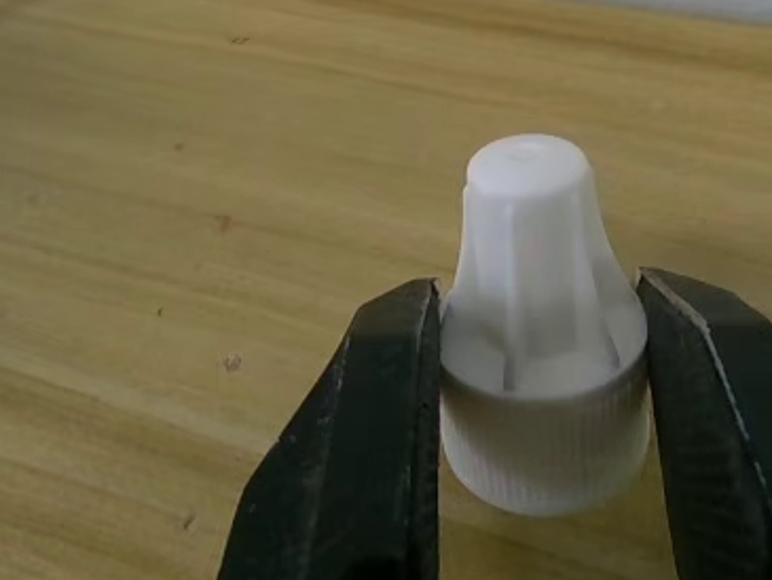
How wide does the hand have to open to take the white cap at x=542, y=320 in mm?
23 millimetres.
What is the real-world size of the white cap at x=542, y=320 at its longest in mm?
43 millimetres.
